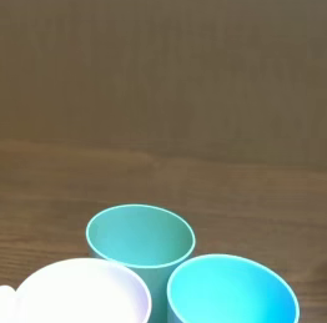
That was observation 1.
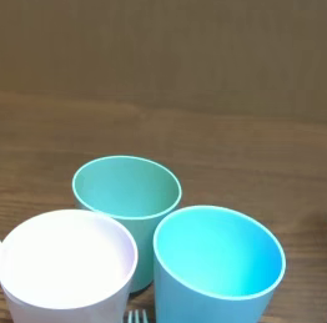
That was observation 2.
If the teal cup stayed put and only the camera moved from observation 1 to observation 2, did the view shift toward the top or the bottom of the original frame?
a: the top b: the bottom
b

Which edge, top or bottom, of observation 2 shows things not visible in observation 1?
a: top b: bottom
b

